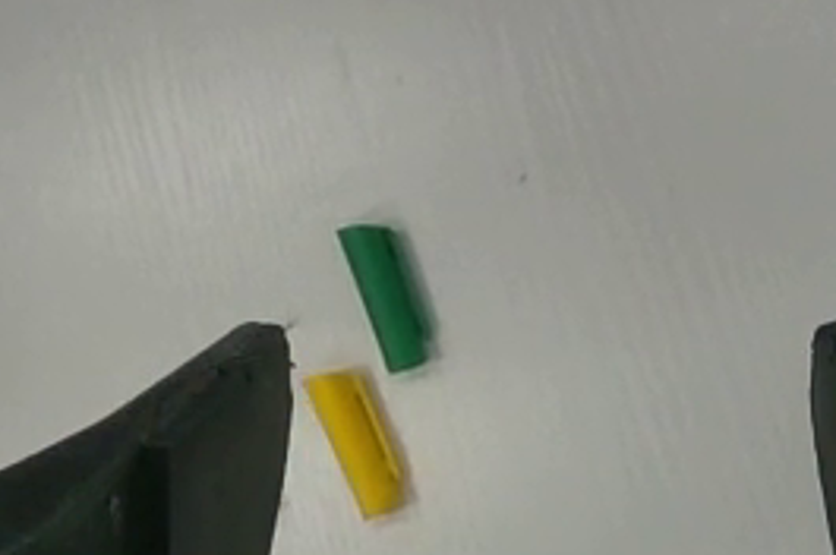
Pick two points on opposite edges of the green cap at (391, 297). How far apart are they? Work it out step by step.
Actual size ≈ 3.9 cm
Edges: (365, 226), (415, 362)
Apparent size = √((415 − 365)² + (362 − 226)²) = 145 px
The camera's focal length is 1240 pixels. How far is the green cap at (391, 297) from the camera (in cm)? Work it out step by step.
Depth = focal length × actual size / apparent size = 1240 × 3.9 / 145 = 33.4 cm
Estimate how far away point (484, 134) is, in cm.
33.8
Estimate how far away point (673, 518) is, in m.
0.32
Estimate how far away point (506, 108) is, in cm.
33.7
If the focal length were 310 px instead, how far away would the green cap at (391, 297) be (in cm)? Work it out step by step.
Depth = focal length × actual size / apparent size = 310 × 3.9 / 145 = 8.3 cm
